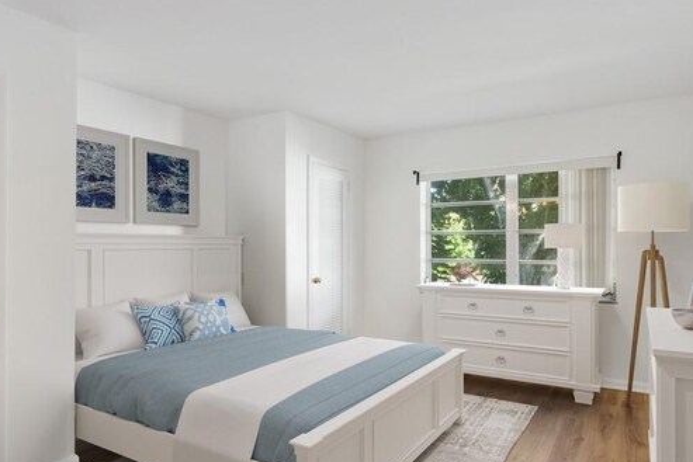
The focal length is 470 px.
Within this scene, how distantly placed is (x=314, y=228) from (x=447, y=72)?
2010 mm

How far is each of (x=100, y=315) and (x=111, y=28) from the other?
1.76m

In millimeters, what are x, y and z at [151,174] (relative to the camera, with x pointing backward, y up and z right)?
(-3935, 457, -1572)

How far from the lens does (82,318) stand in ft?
10.3

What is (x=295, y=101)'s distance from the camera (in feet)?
13.0

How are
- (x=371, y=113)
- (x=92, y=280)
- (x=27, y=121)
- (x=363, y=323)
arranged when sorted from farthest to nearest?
(x=363, y=323) > (x=371, y=113) > (x=92, y=280) > (x=27, y=121)

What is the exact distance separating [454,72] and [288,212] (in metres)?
1.89

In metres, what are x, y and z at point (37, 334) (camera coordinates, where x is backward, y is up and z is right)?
(-2.60, -0.54, -1.61)

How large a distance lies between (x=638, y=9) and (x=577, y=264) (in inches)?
95.4

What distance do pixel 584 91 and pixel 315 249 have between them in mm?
2714

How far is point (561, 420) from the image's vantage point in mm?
3214

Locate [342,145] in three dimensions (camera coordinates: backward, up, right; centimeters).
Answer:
(-493, 90, -3)

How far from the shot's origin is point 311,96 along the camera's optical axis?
379 centimetres

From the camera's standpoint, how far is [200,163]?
4.36 meters

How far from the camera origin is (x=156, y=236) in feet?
12.5

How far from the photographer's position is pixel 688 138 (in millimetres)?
3515

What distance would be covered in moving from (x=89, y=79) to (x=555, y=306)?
391cm

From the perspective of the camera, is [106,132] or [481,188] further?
[481,188]

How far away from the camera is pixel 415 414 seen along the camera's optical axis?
2594 mm

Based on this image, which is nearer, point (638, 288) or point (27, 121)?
point (27, 121)

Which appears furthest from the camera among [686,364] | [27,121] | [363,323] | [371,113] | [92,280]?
[363,323]

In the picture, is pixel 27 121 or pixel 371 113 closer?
pixel 27 121

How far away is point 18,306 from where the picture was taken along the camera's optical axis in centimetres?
252
